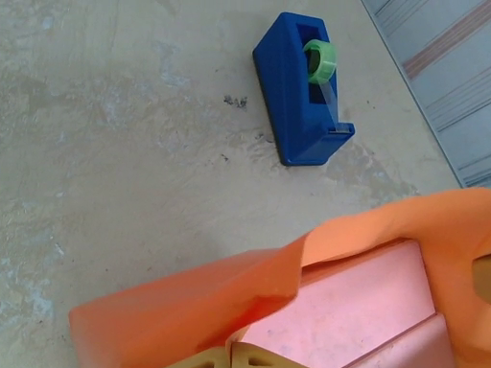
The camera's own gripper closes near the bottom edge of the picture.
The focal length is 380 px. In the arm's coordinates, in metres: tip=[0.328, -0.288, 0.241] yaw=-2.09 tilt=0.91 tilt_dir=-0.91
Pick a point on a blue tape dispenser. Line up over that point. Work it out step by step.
Blue tape dispenser: at (296, 89)
Where the gripper would land: (99, 363)
Gap right in the picture ≈ 0.154 m
Gap up in the picture ≈ 0.268 m
Picture right, in the arm's axes = (cos(yaw), sin(yaw)) = (cos(-2.09), sin(-2.09)) = (-0.496, -0.868)
Picture up, in the arm's axes = (-sin(yaw), cos(yaw)) = (0.868, -0.496)
Move = gap right × picture right + gap up × picture up = 0.154 × (-0.496, -0.868) + 0.268 × (0.868, -0.496) = (0.156, -0.267) m
Goal = tip + move = (0.328, -0.288) + (0.156, -0.267) = (0.484, -0.555) m
Distance to move = √(0.156² + (-0.267)²) = 0.309 m
Lined up before moving (within 0.02 m)? 0.309 ≥ 0.02, so no
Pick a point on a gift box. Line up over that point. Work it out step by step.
Gift box: at (346, 304)
Where the gripper would land: (99, 363)
Gap right in the picture ≈ 0.063 m
Gap up in the picture ≈ 0.022 m
Picture right, in the arm's axes = (cos(yaw), sin(yaw)) = (cos(-2.09), sin(-2.09)) = (-0.496, -0.868)
Picture up, in the arm's axes = (-sin(yaw), cos(yaw)) = (0.868, -0.496)
Move = gap right × picture right + gap up × picture up = 0.063 × (-0.496, -0.868) + 0.022 × (0.868, -0.496) = (-0.012, -0.066) m
Goal = tip + move = (0.328, -0.288) + (-0.012, -0.066) = (0.316, -0.354) m
Distance to move = √((-0.012)² + (-0.066)²) = 0.067 m
Lined up before moving (within 0.02 m)? 0.067 ≥ 0.02, so no
